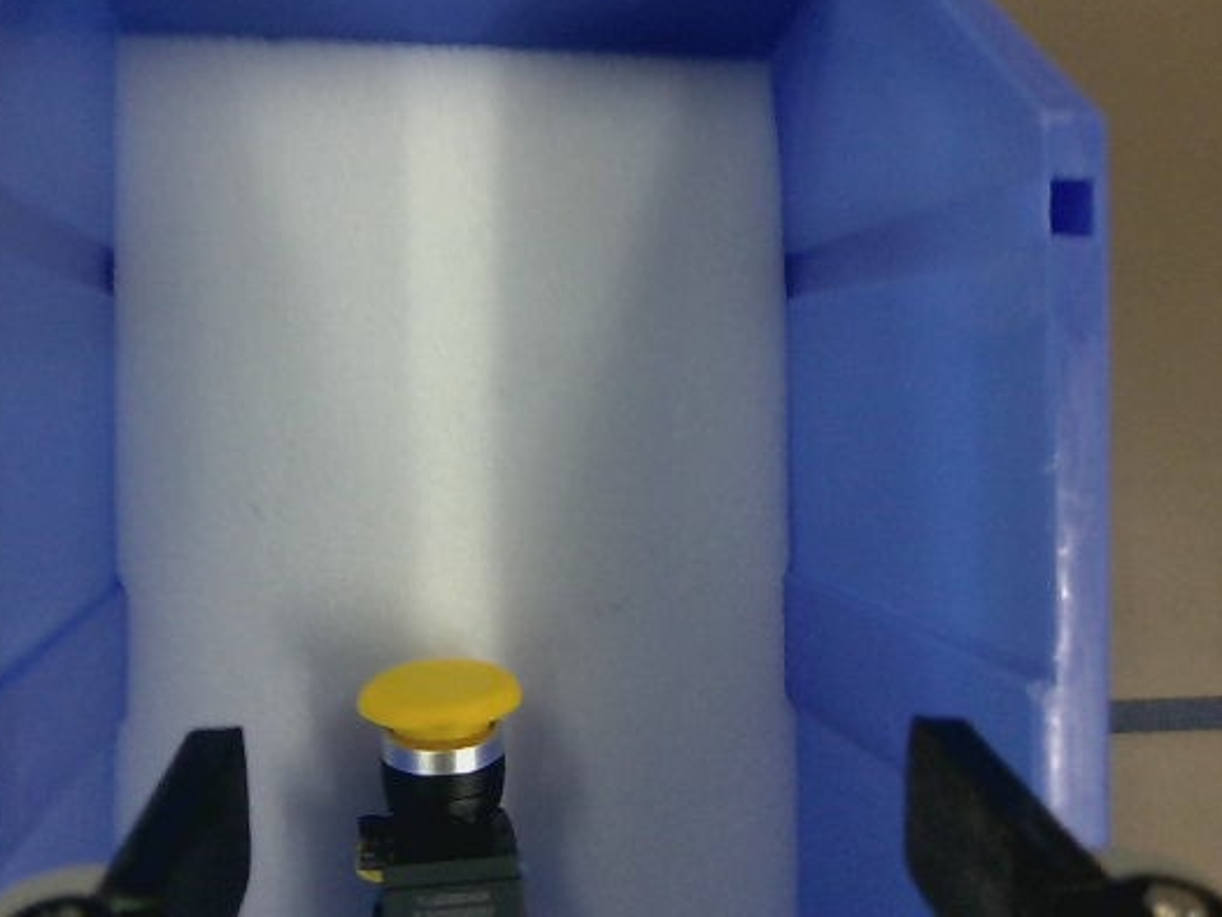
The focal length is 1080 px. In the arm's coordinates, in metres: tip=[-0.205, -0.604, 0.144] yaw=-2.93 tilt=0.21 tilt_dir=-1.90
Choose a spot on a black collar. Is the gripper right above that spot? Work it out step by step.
Black collar: pixel (443, 787)
Going straight down, the gripper lands at: (487, 620)
Offset right in the picture: about -0.014 m
Offset up in the picture: about -0.033 m
Picture right, in the arm's axes = (cos(yaw), sin(yaw)) = (cos(-2.93), sin(-2.93)) = (-0.978, -0.210)
Picture up, in the arm's axes = (-sin(yaw), cos(yaw)) = (0.210, -0.978)
Move = offset right * picture right + offset up * picture up = -0.014 * (-0.978, -0.210) + (-0.033) * (0.210, -0.978) = (0.007, 0.035) m
Target = tip + move = (-0.205, -0.604) + (0.007, 0.035) = (-0.198, -0.569) m
Distance to move = sqrt(0.007^2 + 0.035^2) = 0.036 m
Lined up (within 0.02 m)? 0.036 >= 0.02, so no
